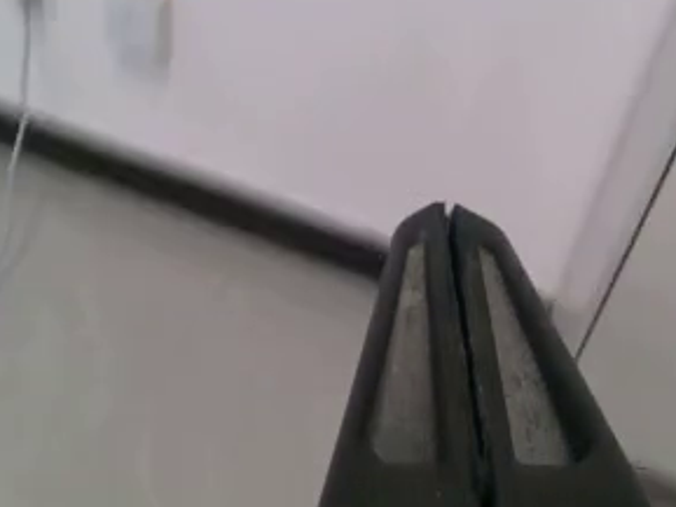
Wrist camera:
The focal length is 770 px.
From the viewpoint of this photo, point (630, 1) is 0.605 meters away.
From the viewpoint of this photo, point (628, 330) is 0.541 meters away.
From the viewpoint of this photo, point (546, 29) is 0.642 meters away.
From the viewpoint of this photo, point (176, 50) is 0.775 meters away.
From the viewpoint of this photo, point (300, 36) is 0.722 meters away.
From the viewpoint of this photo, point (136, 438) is 0.641 meters away.
